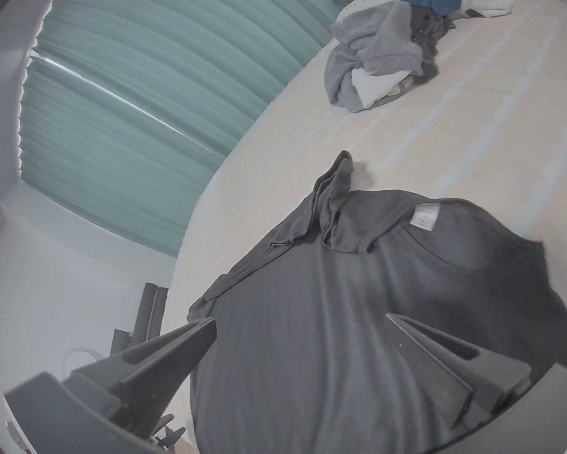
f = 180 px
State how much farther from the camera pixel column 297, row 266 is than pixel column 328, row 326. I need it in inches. 2.9 inches.
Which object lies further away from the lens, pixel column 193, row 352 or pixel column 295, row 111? Pixel column 295, row 111.
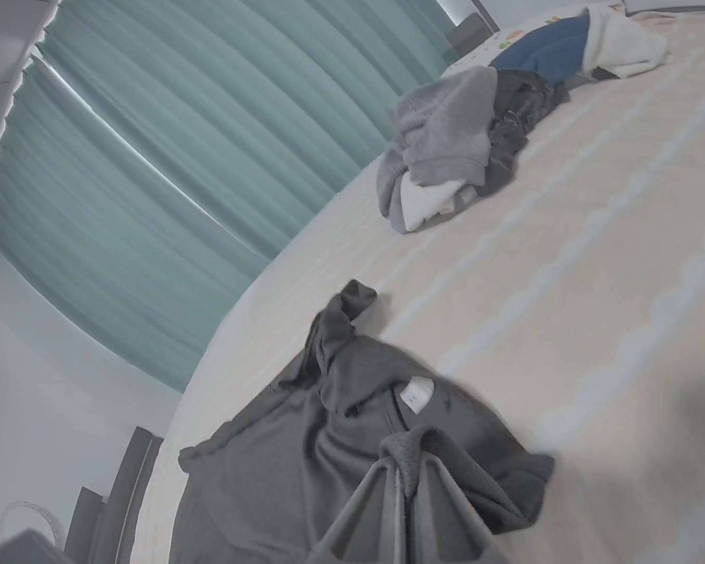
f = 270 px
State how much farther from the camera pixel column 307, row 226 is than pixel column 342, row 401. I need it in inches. 39.6 inches.
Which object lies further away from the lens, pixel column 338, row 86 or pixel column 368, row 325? Pixel column 338, row 86.
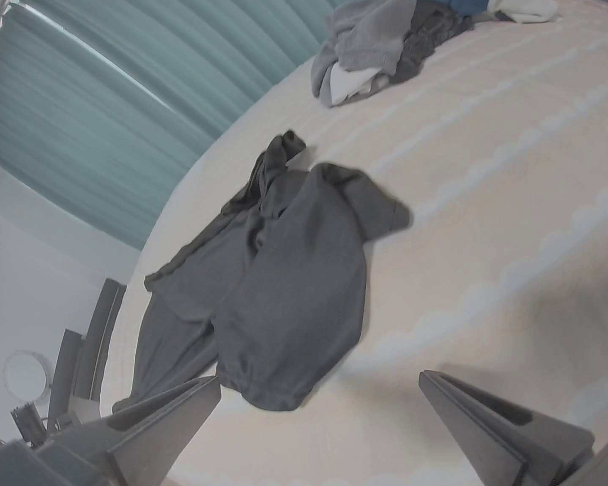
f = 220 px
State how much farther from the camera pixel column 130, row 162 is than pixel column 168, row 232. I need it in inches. 30.3 inches.
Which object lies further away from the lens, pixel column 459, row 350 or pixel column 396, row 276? Pixel column 396, row 276.
